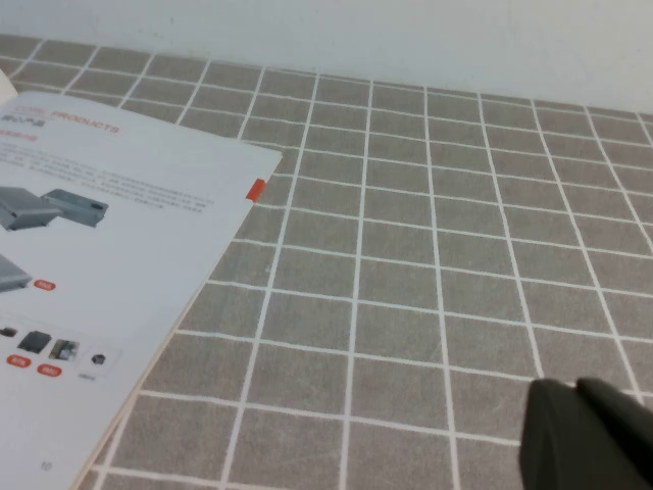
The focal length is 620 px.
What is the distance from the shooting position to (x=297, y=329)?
1.037 feet

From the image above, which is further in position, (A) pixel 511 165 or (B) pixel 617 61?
(B) pixel 617 61

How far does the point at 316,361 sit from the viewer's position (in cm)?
30.2

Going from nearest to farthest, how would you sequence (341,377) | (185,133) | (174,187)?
(341,377) < (174,187) < (185,133)

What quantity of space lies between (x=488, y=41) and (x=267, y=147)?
216 millimetres

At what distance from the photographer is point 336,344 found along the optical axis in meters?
0.311

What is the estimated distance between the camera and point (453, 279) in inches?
14.14

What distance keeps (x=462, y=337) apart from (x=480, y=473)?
77mm

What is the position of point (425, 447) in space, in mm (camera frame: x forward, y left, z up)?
(273, -44, -83)

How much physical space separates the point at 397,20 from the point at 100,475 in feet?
1.343

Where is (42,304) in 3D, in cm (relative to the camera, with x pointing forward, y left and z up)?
(30.7, 13.9, -2.3)

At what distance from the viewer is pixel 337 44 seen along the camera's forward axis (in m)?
0.522

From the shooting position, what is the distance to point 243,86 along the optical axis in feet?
1.663

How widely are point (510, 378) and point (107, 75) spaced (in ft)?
1.249

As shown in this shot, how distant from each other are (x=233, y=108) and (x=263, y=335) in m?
0.231

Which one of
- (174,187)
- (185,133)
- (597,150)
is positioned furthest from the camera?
(597,150)

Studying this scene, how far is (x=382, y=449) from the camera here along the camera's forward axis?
27.0 centimetres

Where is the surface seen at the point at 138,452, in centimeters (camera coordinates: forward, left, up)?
(25.5, 7.6, -8.0)

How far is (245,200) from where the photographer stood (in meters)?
0.393

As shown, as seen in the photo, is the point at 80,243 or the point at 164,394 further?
the point at 80,243

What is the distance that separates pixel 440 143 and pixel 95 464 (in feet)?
1.103

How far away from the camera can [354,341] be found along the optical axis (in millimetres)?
315

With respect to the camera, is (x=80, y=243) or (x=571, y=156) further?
(x=571, y=156)
